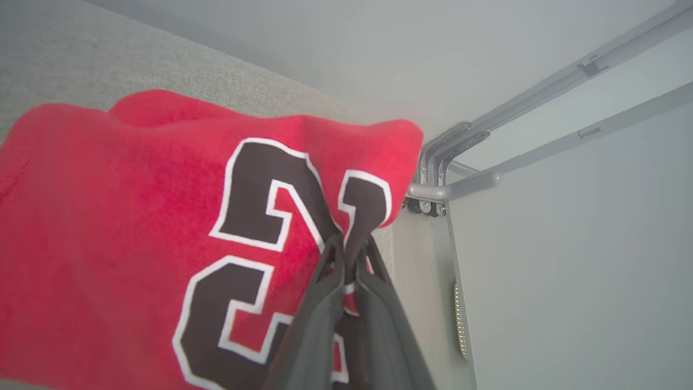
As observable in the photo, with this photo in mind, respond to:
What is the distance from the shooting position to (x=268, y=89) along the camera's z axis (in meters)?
0.276

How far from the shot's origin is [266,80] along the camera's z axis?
0.280 metres

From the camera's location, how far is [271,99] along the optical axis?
0.893 ft

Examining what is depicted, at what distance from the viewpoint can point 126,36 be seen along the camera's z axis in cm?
21.4

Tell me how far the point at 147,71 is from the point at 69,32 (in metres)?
0.059

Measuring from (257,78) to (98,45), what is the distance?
12.7cm

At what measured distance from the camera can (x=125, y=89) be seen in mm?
196

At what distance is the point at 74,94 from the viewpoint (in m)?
0.176

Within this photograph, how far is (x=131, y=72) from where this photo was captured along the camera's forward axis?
20.4cm

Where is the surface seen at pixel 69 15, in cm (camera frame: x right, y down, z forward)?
(-21.6, -13.9, 19.5)

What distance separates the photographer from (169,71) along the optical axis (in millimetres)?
222

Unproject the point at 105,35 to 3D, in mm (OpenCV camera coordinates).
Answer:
(-192, -126, 204)

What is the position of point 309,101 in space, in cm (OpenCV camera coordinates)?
(-4.1, -10.4, 30.5)

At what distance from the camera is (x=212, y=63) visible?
0.821 feet
